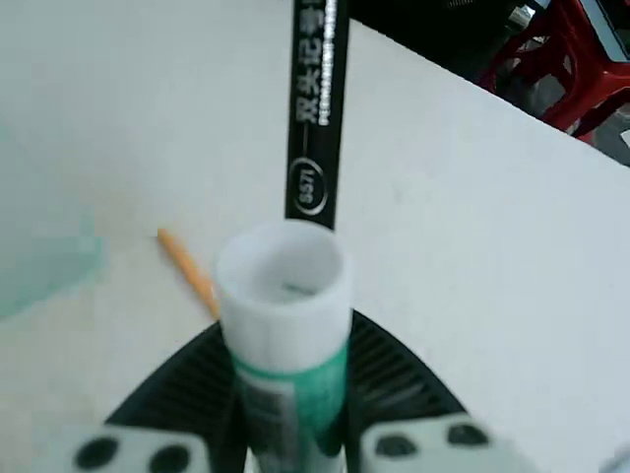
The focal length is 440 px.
What depth would a depth sensor at the camera report for the black marker pen @ <316, 100>? Measure in cm. Roughly is fine. Leave out the unit.
10
Which is nearest the camera out of pixel <117, 27> and pixel <442, 93>?
pixel <117, 27>
Pixel <552, 192> or pixel <245, 144>, which one's closer?
pixel <245, 144>
Does pixel <191, 246> fall at a range of less than 50 centimeters from the camera?
Yes
Let me know the depth of pixel <255, 103>. Measure in cm. Roughly is fine. Leave out the unit.
36
Camera-to-pixel <540, 353> range? Measure in cm. Roughly is fine. Leave out the unit.
35
Please estimate how far pixel <245, 144> lies from the black marker pen @ <316, 100>. Measure in cm. Roughly is fine. Leave out the unit.
26
